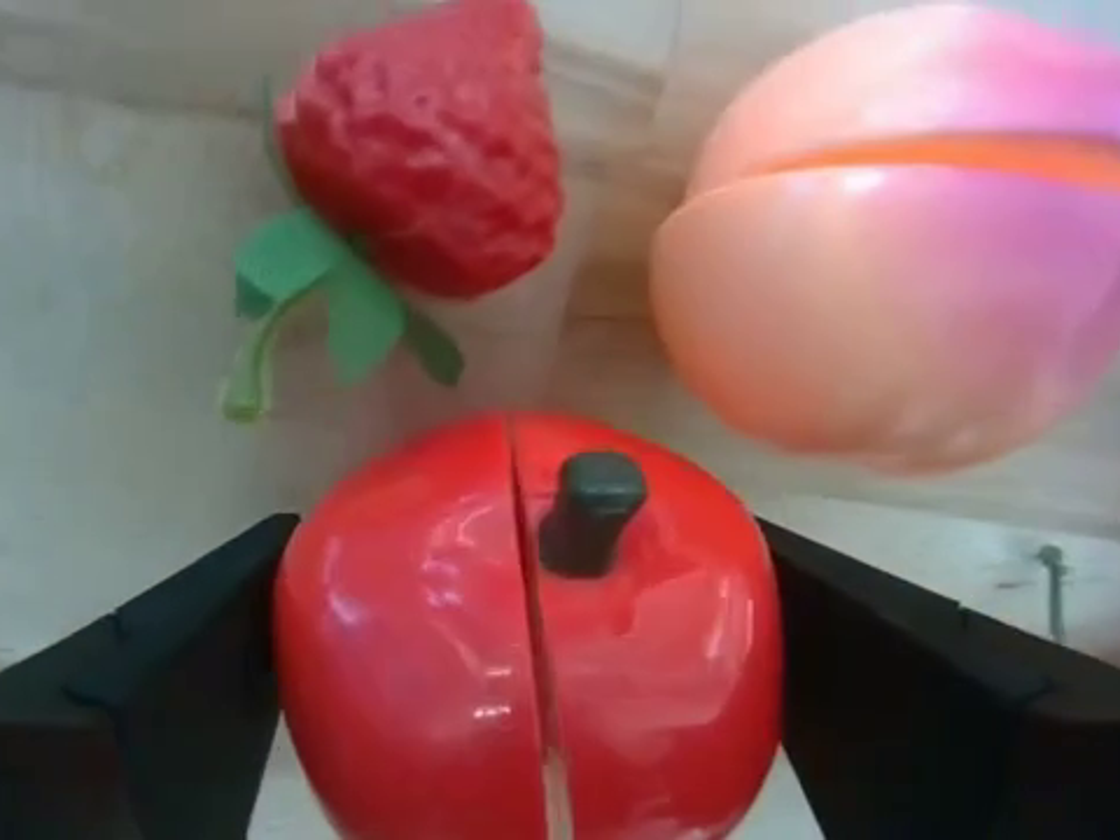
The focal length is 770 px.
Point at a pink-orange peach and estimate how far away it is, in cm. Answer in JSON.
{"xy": [920, 222], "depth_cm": 7.0}
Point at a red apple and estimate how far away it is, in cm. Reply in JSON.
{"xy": [530, 619], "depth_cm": 7.5}
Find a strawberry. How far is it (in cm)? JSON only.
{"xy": [416, 141], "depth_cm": 7.1}
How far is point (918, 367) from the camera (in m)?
0.074
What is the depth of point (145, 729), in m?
0.060
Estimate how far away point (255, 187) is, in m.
0.097
